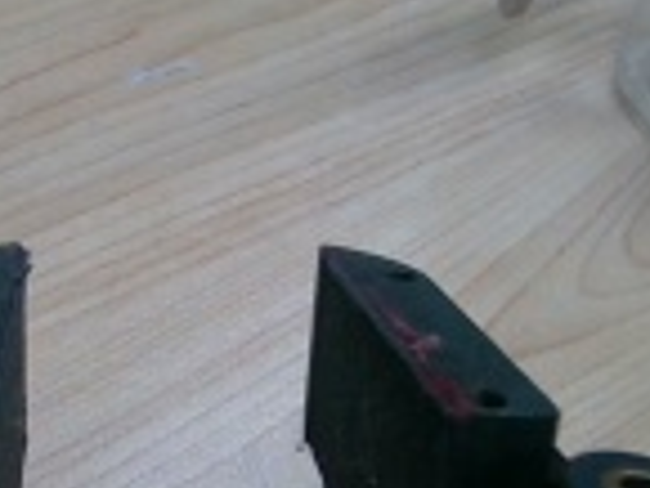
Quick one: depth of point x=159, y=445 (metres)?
around 0.160 m

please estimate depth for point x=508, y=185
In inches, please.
around 8.9 in

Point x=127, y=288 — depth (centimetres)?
around 18.6 cm

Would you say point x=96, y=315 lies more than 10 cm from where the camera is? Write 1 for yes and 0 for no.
1

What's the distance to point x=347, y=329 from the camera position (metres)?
around 0.097 m

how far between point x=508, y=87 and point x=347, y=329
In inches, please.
around 6.8 in

